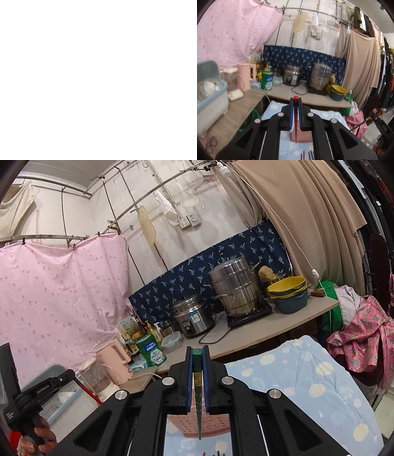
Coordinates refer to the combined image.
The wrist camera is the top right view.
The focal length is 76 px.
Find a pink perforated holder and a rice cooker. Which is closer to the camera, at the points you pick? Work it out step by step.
Pink perforated holder: pixel (305, 136), depth ~ 29.1 cm
Rice cooker: pixel (292, 77), depth ~ 94.4 cm
Compare the depths: 29.1 < 94.4
Closer to the camera: pink perforated holder
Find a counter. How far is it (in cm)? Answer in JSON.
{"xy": [283, 92], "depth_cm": 80.0}
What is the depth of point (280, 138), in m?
0.312
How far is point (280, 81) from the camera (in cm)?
91.4
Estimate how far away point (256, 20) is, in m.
0.650
